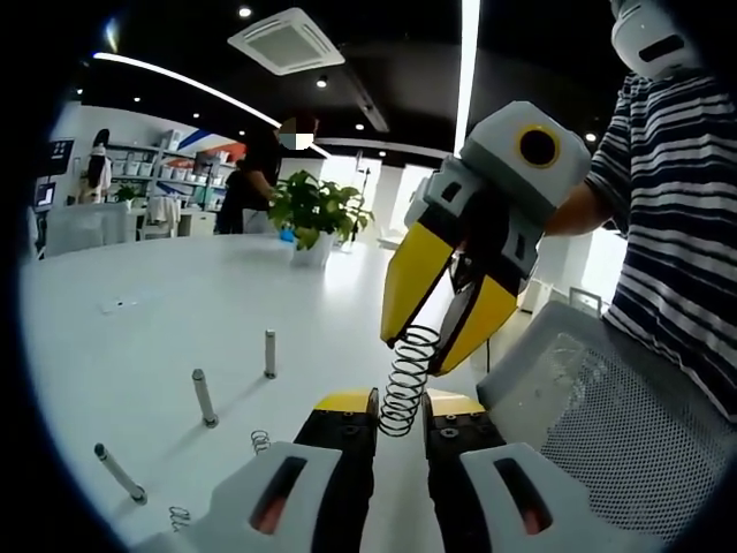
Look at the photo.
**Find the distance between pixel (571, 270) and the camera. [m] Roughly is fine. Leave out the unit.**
3.48

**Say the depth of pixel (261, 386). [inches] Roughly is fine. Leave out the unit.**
9

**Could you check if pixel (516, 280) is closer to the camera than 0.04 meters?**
nope

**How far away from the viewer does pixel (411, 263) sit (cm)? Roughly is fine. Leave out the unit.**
9

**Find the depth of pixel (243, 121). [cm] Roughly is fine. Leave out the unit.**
329

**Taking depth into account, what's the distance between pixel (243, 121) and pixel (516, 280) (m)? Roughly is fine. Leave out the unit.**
5.30

